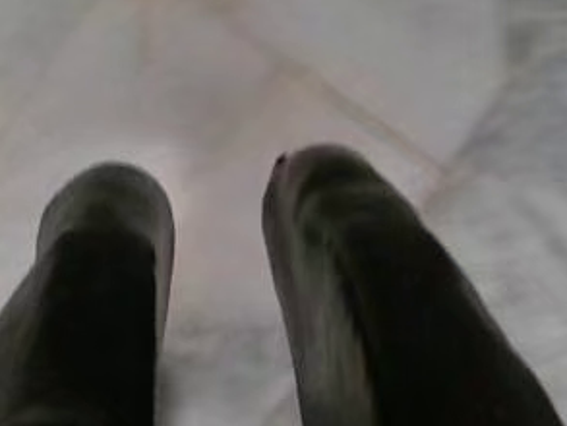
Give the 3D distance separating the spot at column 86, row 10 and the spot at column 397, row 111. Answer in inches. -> 10.3 in
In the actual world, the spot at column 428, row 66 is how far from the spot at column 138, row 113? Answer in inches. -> 9.3 in
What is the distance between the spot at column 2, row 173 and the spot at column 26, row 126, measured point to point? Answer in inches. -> 1.6 in
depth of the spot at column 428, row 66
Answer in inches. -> 26.1 in
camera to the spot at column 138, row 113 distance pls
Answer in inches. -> 24.9 in
